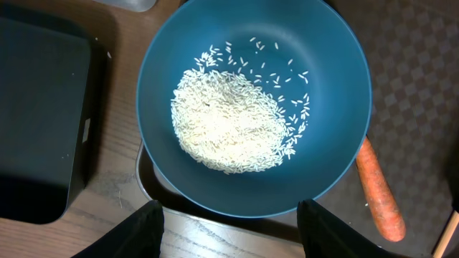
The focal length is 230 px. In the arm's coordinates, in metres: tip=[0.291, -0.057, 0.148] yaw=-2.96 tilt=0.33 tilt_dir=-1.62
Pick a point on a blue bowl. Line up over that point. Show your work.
Blue bowl: at (298, 24)
Spot straight below the gripper: (219, 142)
Error right in the picture ~ 0.072 m
Error up in the picture ~ 0.114 m
Picture right, in the arm's axes = (cos(yaw), sin(yaw)) = (cos(-2.96), sin(-2.96)) = (-0.984, -0.181)
Picture up, in the arm's axes = (-sin(yaw), cos(yaw)) = (0.181, -0.984)
Move = error right * picture right + error up * picture up = 0.072 * (-0.984, -0.181) + 0.114 * (0.181, -0.984) = (-0.050, -0.125) m
Goal = tip + move = (0.291, -0.057) + (-0.050, -0.125) = (0.241, -0.182) m
Distance to move = sqrt((-0.050)**2 + (-0.125)**2) = 0.135 m
Lined up before the move (within 0.02 m)? 0.135 >= 0.02, so no
